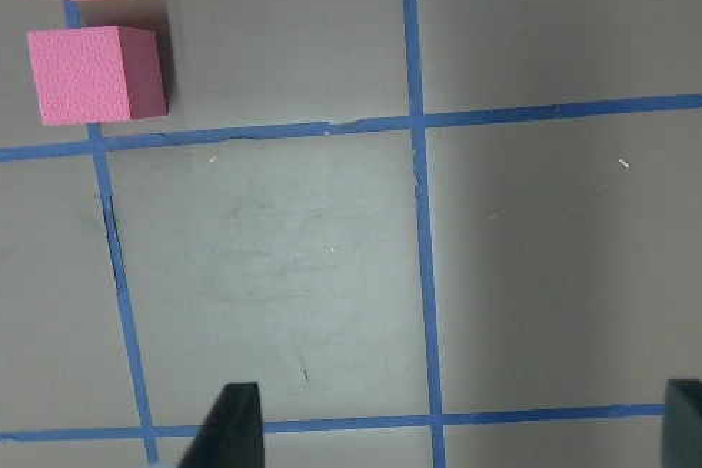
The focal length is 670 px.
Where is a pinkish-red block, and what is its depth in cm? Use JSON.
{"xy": [95, 73], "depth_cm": 42.8}
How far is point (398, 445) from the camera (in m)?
0.546
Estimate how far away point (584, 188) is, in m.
0.491
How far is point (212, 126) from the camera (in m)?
0.492
